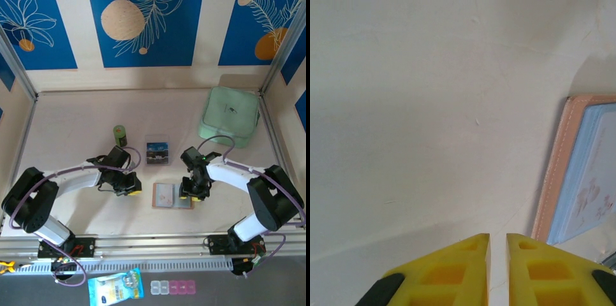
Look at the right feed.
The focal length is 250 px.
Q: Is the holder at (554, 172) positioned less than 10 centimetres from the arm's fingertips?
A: Yes.
